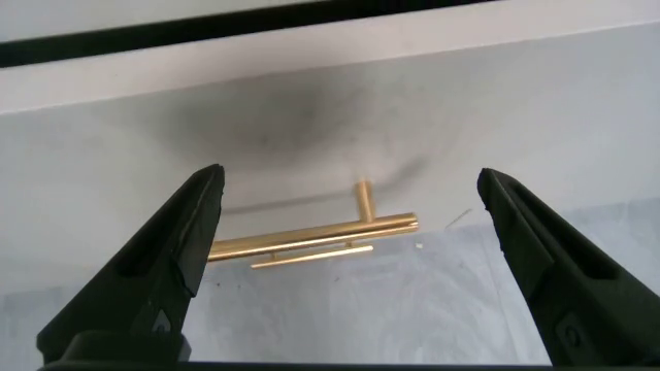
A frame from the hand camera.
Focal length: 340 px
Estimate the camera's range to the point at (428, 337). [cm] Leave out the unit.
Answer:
61.4
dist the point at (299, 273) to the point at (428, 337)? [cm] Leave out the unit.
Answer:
26.7
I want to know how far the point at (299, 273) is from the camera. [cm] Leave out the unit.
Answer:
66.2
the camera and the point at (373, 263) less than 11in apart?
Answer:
No.
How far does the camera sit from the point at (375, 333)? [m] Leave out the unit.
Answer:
0.618
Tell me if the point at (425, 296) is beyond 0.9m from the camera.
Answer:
No.
